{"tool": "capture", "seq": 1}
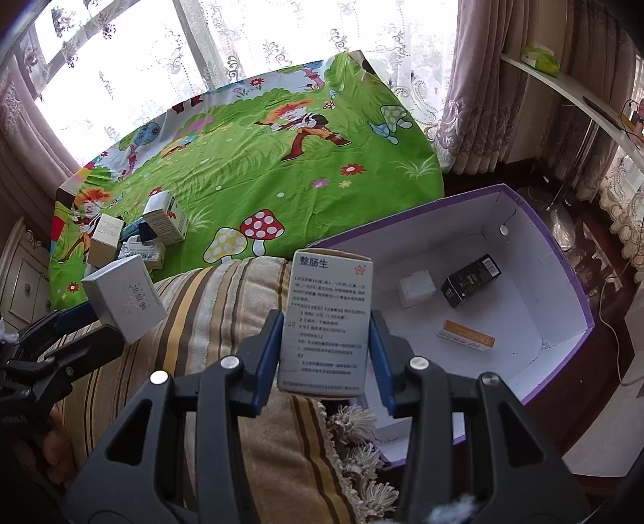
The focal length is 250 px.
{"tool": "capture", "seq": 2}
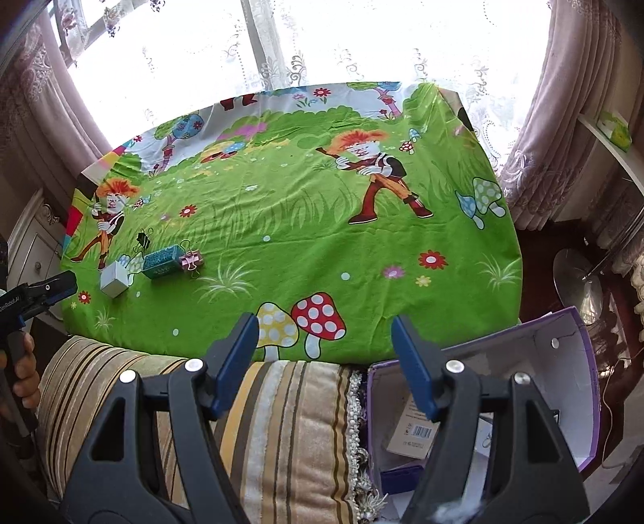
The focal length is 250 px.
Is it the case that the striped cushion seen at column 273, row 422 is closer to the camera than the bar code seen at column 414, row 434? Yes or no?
Yes.
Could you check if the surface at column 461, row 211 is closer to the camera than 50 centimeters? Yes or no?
Yes.
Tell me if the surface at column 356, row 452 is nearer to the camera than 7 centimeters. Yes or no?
No.
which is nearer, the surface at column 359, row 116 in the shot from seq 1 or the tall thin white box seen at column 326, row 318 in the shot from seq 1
The tall thin white box seen at column 326, row 318 in the shot from seq 1.
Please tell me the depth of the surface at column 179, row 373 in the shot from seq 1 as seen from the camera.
About 11.9 centimeters.
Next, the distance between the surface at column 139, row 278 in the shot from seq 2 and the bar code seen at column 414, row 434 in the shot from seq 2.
About 45.1 centimeters.
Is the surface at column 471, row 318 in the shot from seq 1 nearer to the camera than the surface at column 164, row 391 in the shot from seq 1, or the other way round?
The surface at column 164, row 391 in the shot from seq 1.
